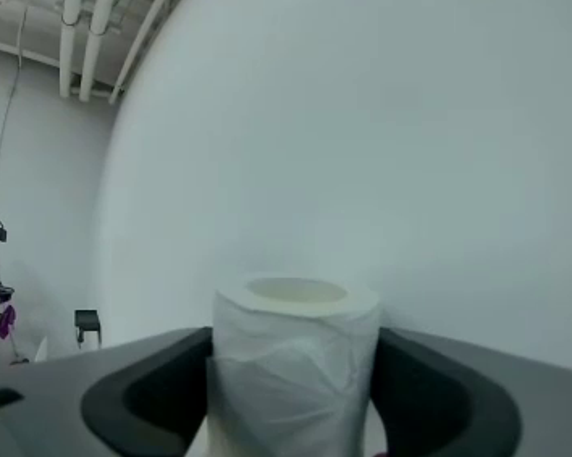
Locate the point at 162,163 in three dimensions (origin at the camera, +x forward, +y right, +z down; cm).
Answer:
(38.5, -21.2, -10.8)

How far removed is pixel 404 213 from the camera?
0.357ft

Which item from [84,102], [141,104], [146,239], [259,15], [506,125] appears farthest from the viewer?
[84,102]

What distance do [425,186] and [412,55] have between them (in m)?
0.078

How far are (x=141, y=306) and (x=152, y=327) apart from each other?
7.1cm

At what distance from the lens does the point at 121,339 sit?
0.509 meters

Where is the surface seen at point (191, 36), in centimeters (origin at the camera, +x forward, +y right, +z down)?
(43.6, -21.6, -42.7)

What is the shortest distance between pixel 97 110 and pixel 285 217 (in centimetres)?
247.7

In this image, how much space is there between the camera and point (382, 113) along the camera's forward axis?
0.120 m

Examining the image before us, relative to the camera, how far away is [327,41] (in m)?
0.154

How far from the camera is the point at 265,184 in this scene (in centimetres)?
18.3

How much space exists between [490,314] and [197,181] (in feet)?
0.914

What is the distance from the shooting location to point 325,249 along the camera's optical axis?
139 mm

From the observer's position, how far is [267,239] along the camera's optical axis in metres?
0.174

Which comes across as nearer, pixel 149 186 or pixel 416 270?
pixel 416 270

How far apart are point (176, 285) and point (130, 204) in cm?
38.8

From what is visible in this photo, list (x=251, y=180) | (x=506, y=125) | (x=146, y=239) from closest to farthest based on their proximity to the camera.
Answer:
(x=506, y=125)
(x=251, y=180)
(x=146, y=239)

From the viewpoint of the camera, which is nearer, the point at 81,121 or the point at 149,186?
the point at 149,186

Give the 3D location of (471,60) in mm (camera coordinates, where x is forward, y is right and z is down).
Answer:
(86, 91, -81)

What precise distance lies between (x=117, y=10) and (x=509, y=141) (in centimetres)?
203.6

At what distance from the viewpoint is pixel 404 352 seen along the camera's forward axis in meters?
0.064

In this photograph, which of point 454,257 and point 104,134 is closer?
point 454,257

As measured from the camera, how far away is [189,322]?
24.8 cm
